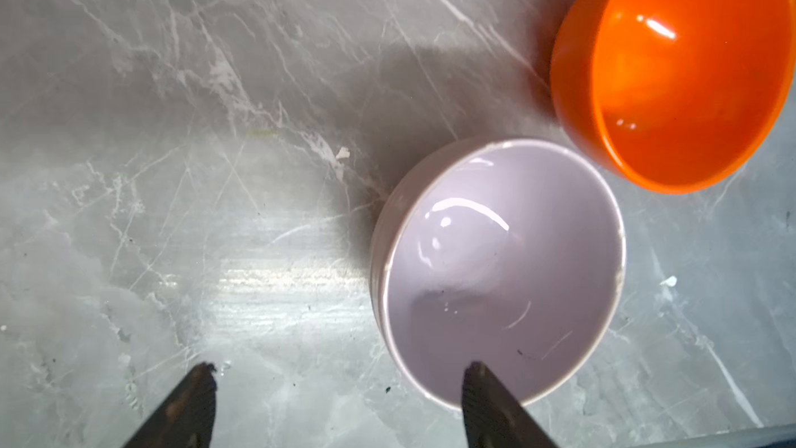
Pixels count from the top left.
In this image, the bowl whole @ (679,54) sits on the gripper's right.
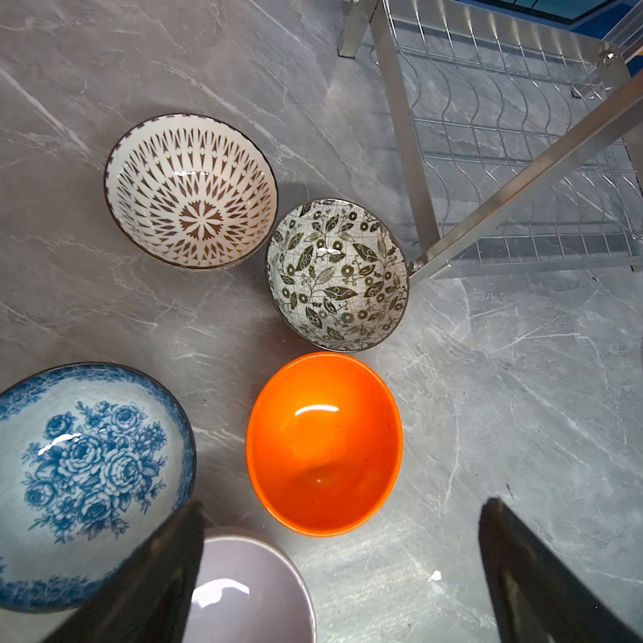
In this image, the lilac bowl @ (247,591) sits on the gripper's left.
